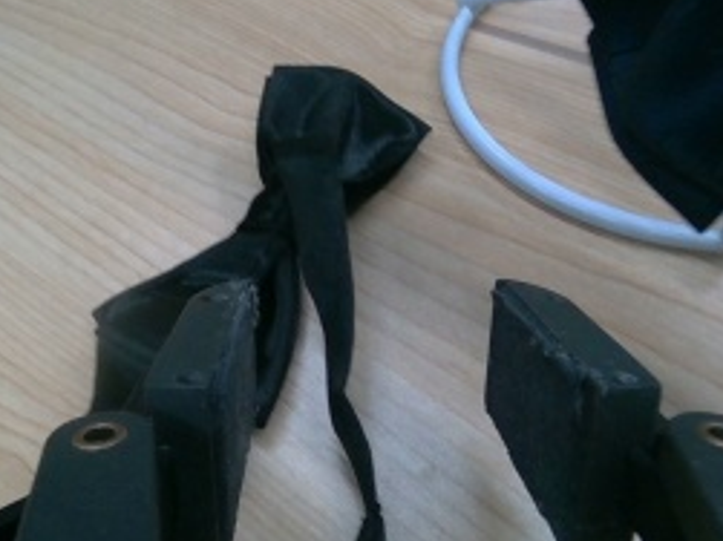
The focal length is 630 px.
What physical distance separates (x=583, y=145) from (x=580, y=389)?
0.117m

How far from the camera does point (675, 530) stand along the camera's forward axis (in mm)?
65

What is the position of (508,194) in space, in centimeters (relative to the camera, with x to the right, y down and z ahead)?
(3.7, -1.9, 16.3)

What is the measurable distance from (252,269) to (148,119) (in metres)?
0.084

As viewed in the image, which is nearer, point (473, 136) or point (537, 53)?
point (473, 136)

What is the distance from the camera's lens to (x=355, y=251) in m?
0.156

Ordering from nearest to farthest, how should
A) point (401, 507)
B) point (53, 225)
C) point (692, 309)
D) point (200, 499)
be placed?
1. point (200, 499)
2. point (401, 507)
3. point (692, 309)
4. point (53, 225)

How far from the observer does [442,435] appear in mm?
126

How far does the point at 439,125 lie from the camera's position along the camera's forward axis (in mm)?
180

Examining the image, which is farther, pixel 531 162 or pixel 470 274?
pixel 531 162

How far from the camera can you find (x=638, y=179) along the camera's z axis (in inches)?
6.44

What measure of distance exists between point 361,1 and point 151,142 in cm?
9.0

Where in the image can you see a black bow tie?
[326, 156]

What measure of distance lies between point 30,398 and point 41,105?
4.25 inches

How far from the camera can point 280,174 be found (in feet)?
0.477

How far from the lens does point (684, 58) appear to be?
9.6cm

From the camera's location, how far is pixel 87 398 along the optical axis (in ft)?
0.445

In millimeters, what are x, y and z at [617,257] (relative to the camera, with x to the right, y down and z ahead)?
(59, -3, 149)
